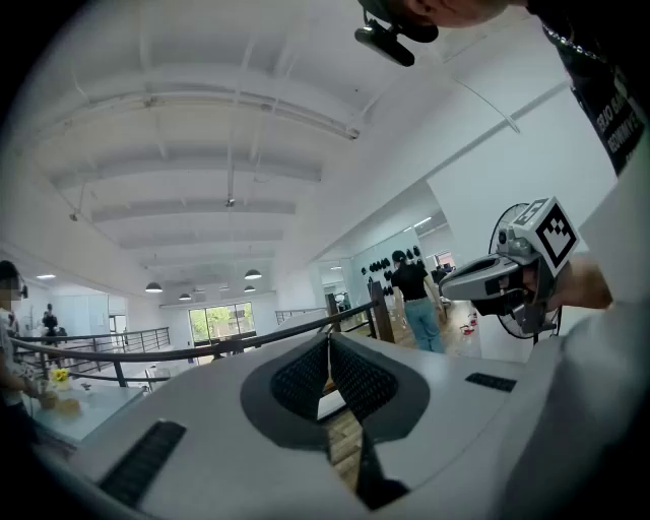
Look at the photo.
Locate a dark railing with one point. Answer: 203,350
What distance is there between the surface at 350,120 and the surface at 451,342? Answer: 12.2 feet
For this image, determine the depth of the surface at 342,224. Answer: 8.5 feet
